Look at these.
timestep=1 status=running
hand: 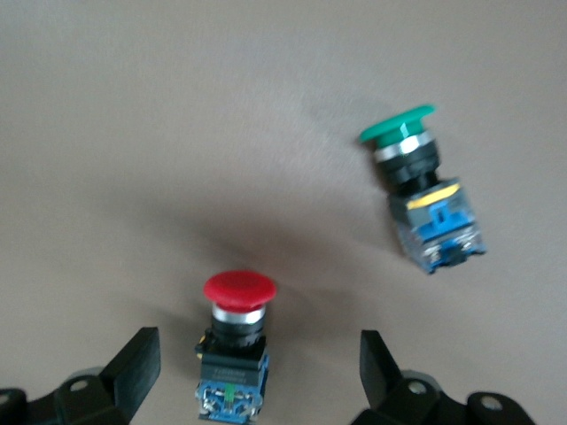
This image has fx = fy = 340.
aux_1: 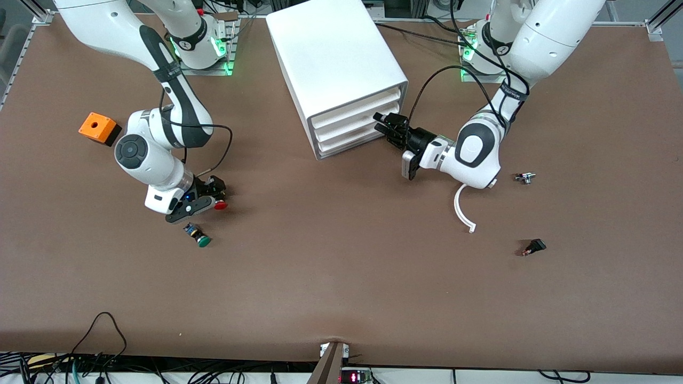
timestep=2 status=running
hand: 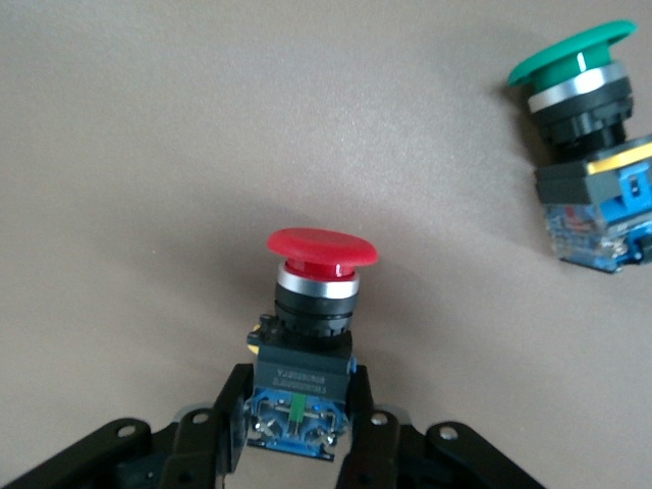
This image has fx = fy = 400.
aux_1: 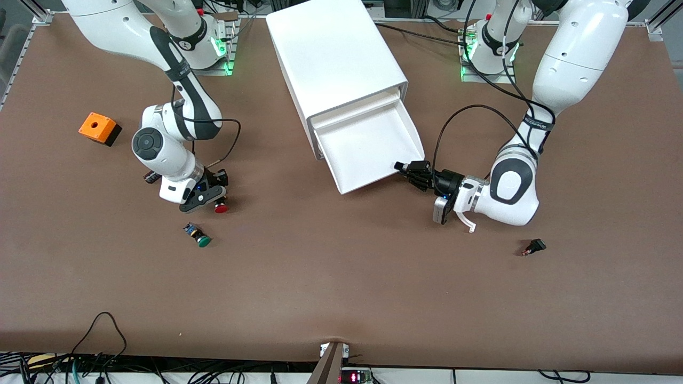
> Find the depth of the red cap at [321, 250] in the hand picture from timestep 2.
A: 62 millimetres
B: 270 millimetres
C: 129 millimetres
C
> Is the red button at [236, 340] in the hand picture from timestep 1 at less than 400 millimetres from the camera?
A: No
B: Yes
B
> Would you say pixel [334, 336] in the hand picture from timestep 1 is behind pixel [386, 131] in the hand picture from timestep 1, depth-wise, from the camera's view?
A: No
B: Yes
B
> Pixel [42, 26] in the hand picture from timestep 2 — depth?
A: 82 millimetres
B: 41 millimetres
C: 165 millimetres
C
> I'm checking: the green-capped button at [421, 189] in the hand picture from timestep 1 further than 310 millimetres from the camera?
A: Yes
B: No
B
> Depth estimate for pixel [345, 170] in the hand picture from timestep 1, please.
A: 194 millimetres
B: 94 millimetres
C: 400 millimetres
A
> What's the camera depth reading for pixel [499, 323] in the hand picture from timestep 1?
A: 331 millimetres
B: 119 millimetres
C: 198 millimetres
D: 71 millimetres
C
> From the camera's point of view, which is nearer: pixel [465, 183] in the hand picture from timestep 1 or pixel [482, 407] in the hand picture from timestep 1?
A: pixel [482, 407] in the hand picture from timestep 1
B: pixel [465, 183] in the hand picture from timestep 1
A
